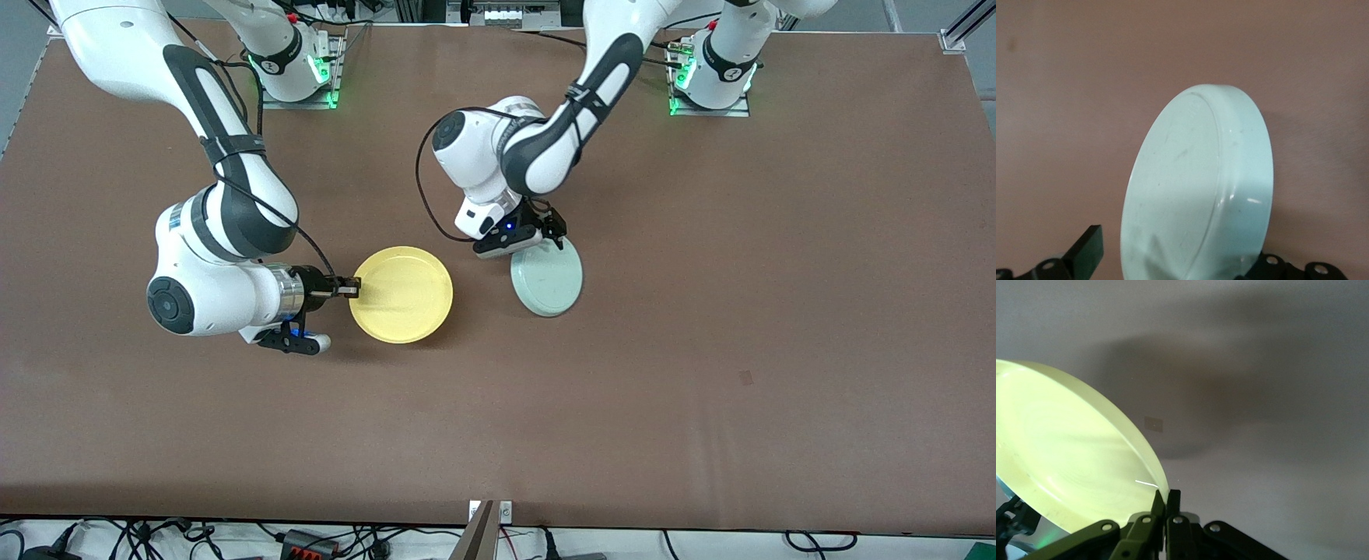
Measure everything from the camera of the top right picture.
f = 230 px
Q1. What is the lateral distance, with direction, from the gripper tips to the green plate @ column 1188, row 187?
A1. right: 13 mm

Q2. vertical distance from gripper axis to the green plate @ column 1188, row 187 (end-effector frame)?
[A] down: 41 mm [B] up: 41 mm
A2. B

